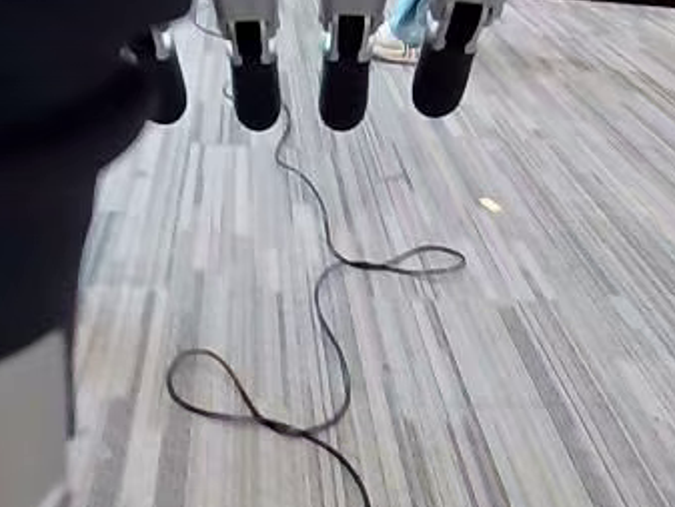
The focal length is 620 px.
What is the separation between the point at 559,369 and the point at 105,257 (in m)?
0.783

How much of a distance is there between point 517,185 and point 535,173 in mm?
74

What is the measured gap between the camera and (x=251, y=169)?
1.392 metres

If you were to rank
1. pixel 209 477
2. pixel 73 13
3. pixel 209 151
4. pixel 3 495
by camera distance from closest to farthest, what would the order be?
pixel 73 13
pixel 3 495
pixel 209 477
pixel 209 151

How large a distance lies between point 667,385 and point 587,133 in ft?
2.780

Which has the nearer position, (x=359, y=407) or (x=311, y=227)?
(x=359, y=407)

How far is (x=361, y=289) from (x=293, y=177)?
1.360ft

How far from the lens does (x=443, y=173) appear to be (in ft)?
4.546

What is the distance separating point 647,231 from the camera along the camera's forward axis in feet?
3.905

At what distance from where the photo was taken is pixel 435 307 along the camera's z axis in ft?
3.319

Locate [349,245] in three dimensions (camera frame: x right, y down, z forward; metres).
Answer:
(0.022, -0.014, 1.153)

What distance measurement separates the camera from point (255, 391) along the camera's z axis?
0.863m

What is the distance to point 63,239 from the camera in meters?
0.074

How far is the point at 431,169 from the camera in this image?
54.91 inches

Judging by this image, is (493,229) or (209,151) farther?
(209,151)

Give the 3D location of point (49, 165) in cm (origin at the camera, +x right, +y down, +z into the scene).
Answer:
(-3.0, -0.9, 6.6)

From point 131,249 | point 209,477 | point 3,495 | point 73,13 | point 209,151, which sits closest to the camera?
point 73,13

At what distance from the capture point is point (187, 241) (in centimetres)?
116.7

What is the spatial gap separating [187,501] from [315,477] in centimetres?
15.0

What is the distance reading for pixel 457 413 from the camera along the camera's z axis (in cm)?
83.0

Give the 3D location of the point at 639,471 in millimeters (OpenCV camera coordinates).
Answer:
(365, 264, 761)

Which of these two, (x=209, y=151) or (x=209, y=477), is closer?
(x=209, y=477)

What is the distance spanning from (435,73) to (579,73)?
193.3cm
